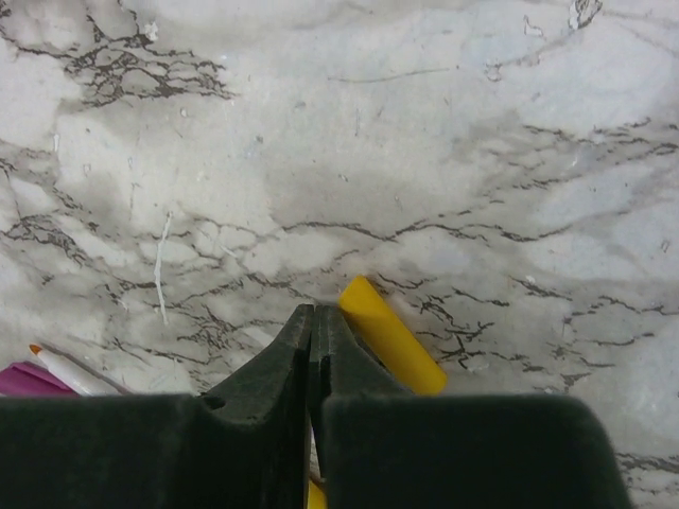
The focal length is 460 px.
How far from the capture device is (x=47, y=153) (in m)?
0.18

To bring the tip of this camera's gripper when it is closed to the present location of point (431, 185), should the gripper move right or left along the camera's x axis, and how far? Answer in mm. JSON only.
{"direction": "right", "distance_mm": 34}

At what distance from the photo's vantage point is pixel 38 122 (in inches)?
6.90

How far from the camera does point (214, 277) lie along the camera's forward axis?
6.43 inches

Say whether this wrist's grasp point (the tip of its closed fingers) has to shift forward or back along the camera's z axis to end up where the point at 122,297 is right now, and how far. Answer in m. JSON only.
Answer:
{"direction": "forward", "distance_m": 0.029}

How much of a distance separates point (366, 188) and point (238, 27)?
6.5 centimetres

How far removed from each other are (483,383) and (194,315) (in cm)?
10.3

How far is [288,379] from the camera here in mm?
85

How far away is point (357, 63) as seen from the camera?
0.14m

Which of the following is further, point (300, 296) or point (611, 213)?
point (300, 296)

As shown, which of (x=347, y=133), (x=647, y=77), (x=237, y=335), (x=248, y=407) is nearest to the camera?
(x=248, y=407)

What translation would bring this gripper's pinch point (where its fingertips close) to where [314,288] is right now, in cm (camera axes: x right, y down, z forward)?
(-0.1, -0.8, 0.3)

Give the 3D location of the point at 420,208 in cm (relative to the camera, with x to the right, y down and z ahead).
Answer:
(2.4, -1.4, 13.7)

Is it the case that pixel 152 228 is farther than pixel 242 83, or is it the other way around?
pixel 152 228

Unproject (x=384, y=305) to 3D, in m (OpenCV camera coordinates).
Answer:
(0.014, 0.016, 0.143)

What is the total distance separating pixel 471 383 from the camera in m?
0.14

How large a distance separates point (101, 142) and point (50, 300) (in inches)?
2.86

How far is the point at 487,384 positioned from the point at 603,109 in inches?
3.29

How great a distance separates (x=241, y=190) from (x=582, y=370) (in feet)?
0.39

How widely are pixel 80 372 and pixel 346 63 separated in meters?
0.16

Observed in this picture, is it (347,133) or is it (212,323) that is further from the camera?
(212,323)

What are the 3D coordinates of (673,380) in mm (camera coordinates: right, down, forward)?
(91, 34, 124)

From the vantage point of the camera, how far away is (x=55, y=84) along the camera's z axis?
0.17 metres

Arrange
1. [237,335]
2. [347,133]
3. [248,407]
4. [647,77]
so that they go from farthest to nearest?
[237,335] → [347,133] → [647,77] → [248,407]

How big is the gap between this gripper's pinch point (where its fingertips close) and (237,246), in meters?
0.04

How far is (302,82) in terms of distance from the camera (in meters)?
0.14

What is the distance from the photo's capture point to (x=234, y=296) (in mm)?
162
